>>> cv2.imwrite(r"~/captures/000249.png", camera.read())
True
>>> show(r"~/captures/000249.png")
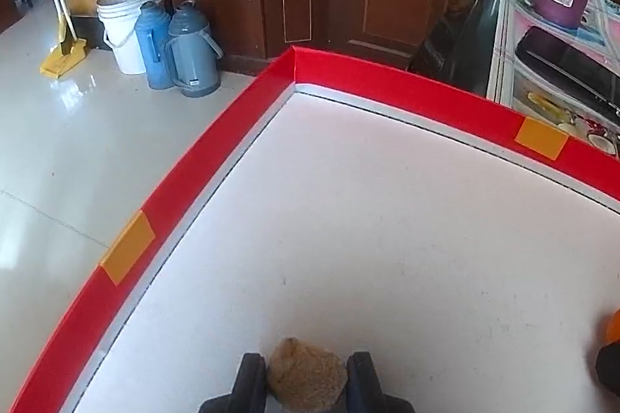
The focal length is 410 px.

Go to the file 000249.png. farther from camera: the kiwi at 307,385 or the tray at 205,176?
The tray
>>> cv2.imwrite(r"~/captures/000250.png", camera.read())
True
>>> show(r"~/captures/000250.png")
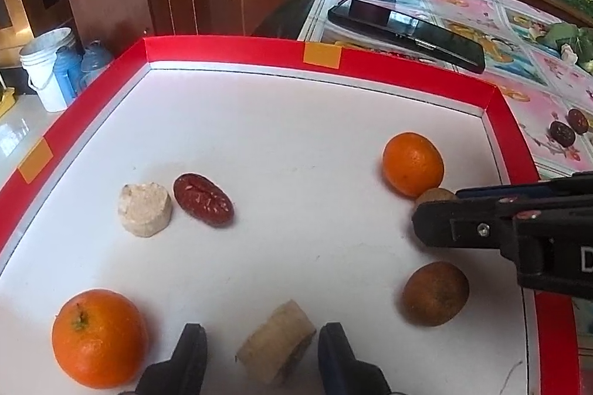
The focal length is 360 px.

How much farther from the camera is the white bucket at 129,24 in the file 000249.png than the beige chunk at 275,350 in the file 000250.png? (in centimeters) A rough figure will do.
118 cm
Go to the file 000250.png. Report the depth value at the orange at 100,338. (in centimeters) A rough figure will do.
10 cm
